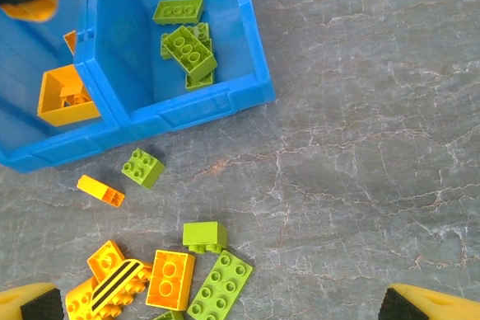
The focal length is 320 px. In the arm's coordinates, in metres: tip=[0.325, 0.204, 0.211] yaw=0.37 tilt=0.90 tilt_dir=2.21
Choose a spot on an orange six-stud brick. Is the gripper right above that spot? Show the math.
Orange six-stud brick: pixel (170, 279)
Going straight down, the gripper lands at: (295, 307)
Error right in the picture ~ -0.105 m
Error up in the picture ~ 0.023 m
Picture right, in the arm's axes = (cos(yaw), sin(yaw)) = (cos(0.37), sin(0.37)) = (0.932, 0.362)
Picture up, in the arm's axes = (-sin(yaw), cos(yaw)) = (-0.362, 0.932)
Move = error right * picture right + error up * picture up = -0.105 * (0.932, 0.362) + 0.023 * (-0.362, 0.932) = (-0.106, -0.017) m
Target = tip + move = (0.325, 0.204) + (-0.106, -0.017) = (0.219, 0.187) m
Distance to move = sqrt((-0.106)**2 + (-0.017)**2) = 0.107 m
Lined up (within 0.02 m)? 0.107 >= 0.02, so no
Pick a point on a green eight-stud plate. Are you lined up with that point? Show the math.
Green eight-stud plate: pixel (220, 289)
Going straight down, the gripper lands at: (295, 307)
Error right in the picture ~ -0.062 m
Error up in the picture ~ 0.015 m
Picture right, in the arm's axes = (cos(yaw), sin(yaw)) = (cos(0.37), sin(0.37)) = (0.932, 0.362)
Picture up, in the arm's axes = (-sin(yaw), cos(yaw)) = (-0.362, 0.932)
Move = error right * picture right + error up * picture up = -0.062 * (0.932, 0.362) + 0.015 * (-0.362, 0.932) = (-0.063, -0.008) m
Target = tip + move = (0.325, 0.204) + (-0.063, -0.008) = (0.262, 0.196) m
Distance to move = sqrt((-0.063)**2 + (-0.008)**2) = 0.064 m
Lined up (within 0.02 m)? 0.064 >= 0.02, so no
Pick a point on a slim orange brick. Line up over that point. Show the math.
Slim orange brick: pixel (101, 190)
Going straight down, the gripper lands at: (295, 307)
Error right in the picture ~ -0.180 m
Error up in the picture ~ 0.112 m
Picture right, in the arm's axes = (cos(yaw), sin(yaw)) = (cos(0.37), sin(0.37)) = (0.932, 0.362)
Picture up, in the arm's axes = (-sin(yaw), cos(yaw)) = (-0.362, 0.932)
Move = error right * picture right + error up * picture up = -0.180 * (0.932, 0.362) + 0.112 * (-0.362, 0.932) = (-0.208, 0.039) m
Target = tip + move = (0.325, 0.204) + (-0.208, 0.039) = (0.117, 0.243) m
Distance to move = sqrt((-0.208)**2 + 0.039**2) = 0.212 m
Lined up before the move (within 0.02 m)? 0.212 >= 0.02, so no
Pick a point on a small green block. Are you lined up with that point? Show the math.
Small green block: pixel (204, 236)
Going straight down, the gripper lands at: (295, 307)
Error right in the picture ~ -0.068 m
Error up in the picture ~ 0.057 m
Picture right, in the arm's axes = (cos(yaw), sin(yaw)) = (cos(0.37), sin(0.37)) = (0.932, 0.362)
Picture up, in the arm's axes = (-sin(yaw), cos(yaw)) = (-0.362, 0.932)
Move = error right * picture right + error up * picture up = -0.068 * (0.932, 0.362) + 0.057 * (-0.362, 0.932) = (-0.084, 0.029) m
Target = tip + move = (0.325, 0.204) + (-0.084, 0.029) = (0.241, 0.233) m
Distance to move = sqrt((-0.084)**2 + 0.029**2) = 0.089 m
Lined up (within 0.02 m)? 0.089 >= 0.02, so no
